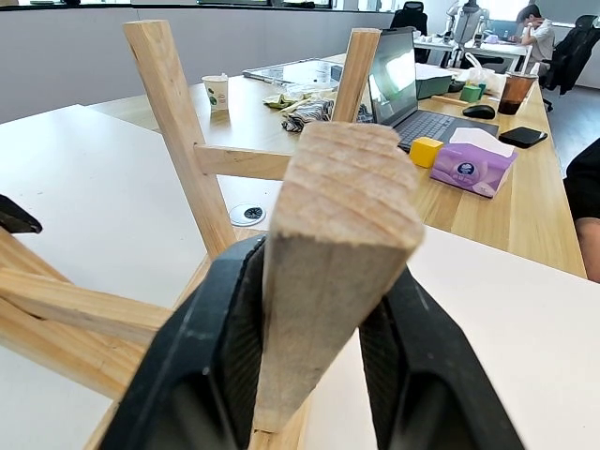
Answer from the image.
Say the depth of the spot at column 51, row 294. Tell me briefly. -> Somewhere near 0.121 m.
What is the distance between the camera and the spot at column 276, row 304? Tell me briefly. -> Roughly 0.068 m from the viewpoint.
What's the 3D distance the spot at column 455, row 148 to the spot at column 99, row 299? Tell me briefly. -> Around 0.544 m, point to point.
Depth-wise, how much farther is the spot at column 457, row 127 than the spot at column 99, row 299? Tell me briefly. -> Around 0.630 m, I think.
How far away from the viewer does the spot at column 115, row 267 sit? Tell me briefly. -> Around 0.329 m.
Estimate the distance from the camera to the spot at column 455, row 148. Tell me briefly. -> Estimated at 0.499 m.
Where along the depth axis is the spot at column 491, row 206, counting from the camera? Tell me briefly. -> 0.480 m from the camera.
